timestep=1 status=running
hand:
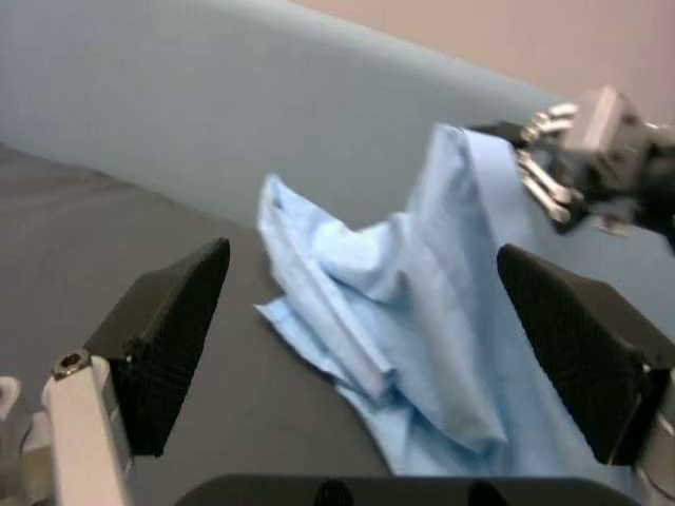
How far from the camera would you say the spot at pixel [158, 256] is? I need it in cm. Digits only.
61.2
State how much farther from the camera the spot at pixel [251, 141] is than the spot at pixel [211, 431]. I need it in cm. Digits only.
38.9
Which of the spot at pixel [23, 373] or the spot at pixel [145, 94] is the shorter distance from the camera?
spot at pixel [23, 373]
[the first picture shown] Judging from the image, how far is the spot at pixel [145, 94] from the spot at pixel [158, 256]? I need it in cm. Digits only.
32.9
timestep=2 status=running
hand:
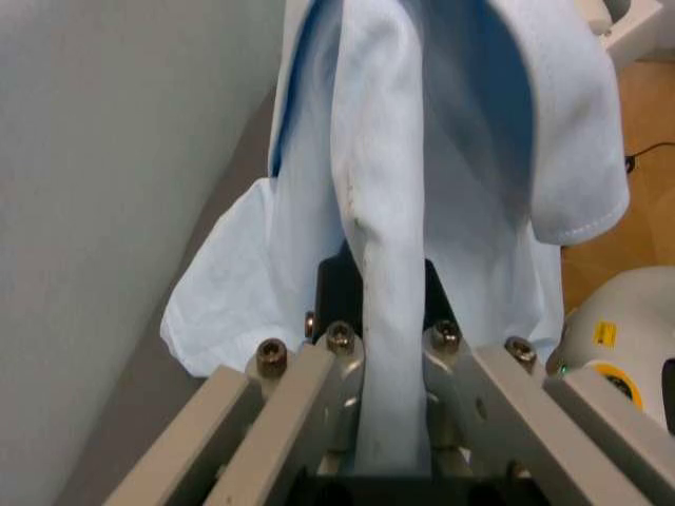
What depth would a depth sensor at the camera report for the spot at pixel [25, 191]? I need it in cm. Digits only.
41.8
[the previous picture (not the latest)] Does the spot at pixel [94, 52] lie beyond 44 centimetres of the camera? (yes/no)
yes
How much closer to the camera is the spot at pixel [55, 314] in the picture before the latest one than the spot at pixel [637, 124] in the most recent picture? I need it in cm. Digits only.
61.3
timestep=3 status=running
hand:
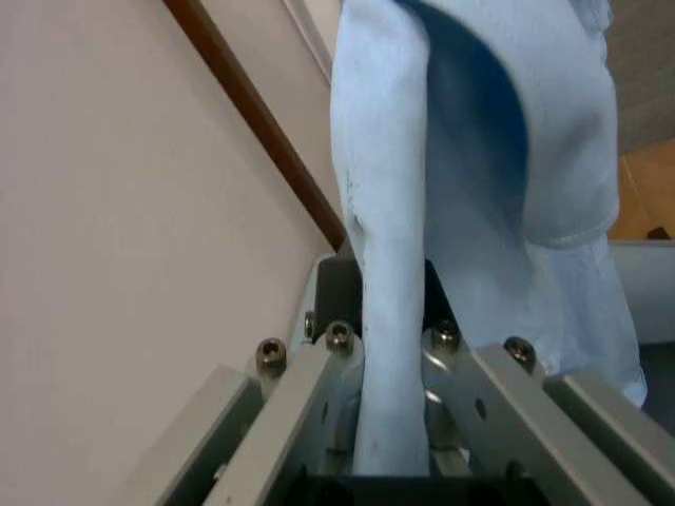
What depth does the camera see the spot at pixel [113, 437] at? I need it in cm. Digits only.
41.7
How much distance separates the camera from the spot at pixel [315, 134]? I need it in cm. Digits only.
104.0
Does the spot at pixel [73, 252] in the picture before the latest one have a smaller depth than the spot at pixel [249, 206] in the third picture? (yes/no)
yes
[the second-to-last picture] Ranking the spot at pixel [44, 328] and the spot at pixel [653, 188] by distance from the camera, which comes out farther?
spot at pixel [653, 188]
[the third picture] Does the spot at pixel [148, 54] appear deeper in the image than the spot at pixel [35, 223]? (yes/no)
yes
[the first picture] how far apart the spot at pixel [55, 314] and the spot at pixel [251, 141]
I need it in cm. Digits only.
44.8
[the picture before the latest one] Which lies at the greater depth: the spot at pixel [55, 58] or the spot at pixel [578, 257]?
spot at pixel [578, 257]
